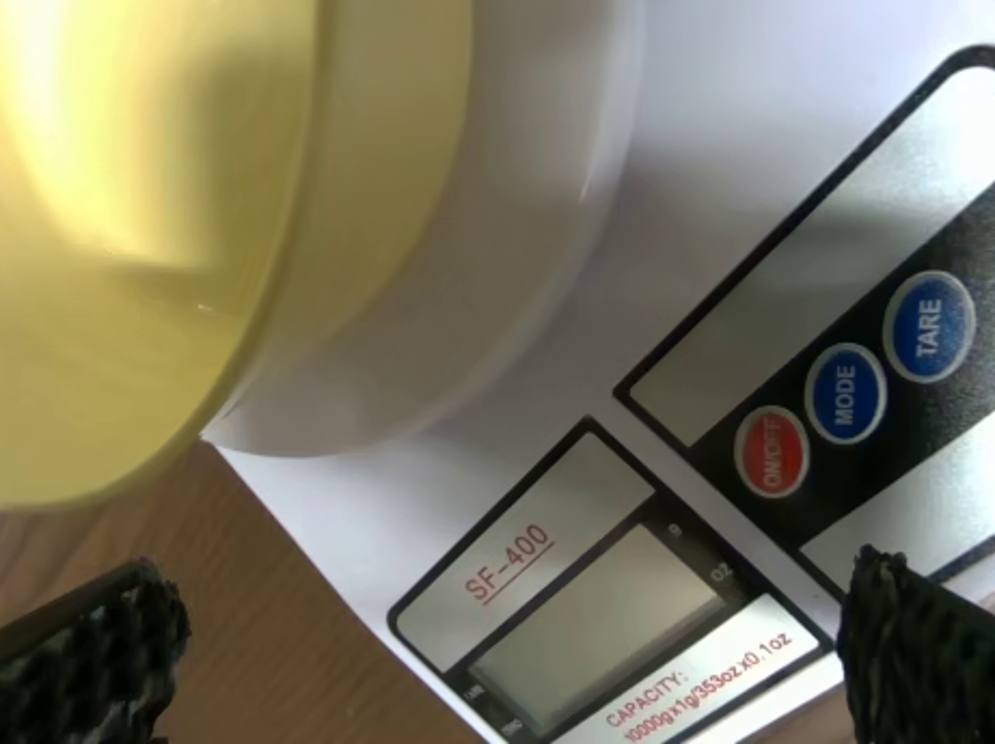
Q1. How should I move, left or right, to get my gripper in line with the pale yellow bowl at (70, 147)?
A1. left

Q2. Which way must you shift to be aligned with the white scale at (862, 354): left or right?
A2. right

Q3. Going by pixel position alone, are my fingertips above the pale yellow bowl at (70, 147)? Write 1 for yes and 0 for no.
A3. 0

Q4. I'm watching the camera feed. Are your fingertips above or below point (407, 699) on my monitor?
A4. above

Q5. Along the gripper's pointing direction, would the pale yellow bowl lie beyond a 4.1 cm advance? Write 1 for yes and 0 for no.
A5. 1

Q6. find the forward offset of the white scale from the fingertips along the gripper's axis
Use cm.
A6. 1.9 cm

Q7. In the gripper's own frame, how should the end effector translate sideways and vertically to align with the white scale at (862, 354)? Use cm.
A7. right by 5.0 cm / up by 2.9 cm

